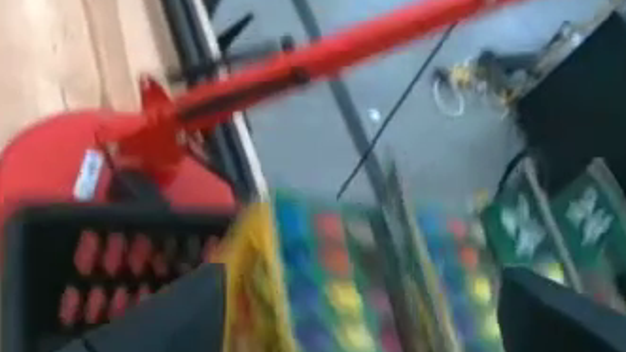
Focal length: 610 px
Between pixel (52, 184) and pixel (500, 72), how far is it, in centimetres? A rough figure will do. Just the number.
245

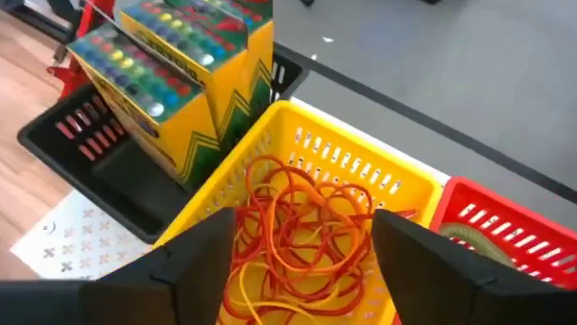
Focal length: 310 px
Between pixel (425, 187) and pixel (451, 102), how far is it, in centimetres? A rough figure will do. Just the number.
163

